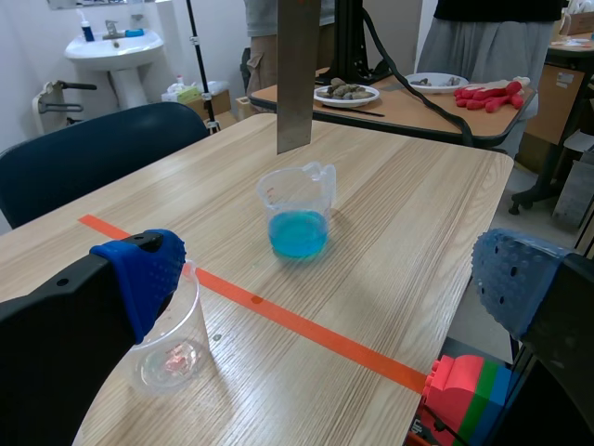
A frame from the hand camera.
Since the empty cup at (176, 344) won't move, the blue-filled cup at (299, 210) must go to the left in the image to meet it.
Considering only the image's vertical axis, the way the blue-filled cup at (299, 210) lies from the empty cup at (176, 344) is up.
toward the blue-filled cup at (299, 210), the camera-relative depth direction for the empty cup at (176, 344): farther
